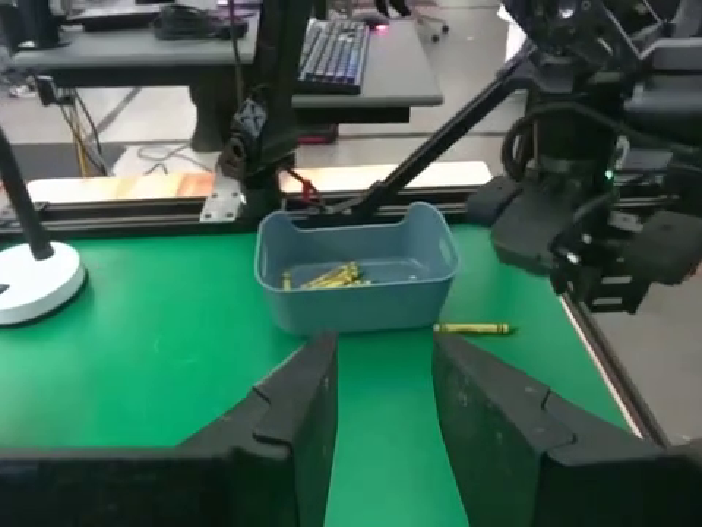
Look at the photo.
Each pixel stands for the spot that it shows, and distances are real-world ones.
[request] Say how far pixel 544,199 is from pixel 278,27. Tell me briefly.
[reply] About 32.4cm, straight-line.
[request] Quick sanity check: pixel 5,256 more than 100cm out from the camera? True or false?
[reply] false
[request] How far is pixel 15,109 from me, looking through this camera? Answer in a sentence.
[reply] Its depth is about 337.9cm.
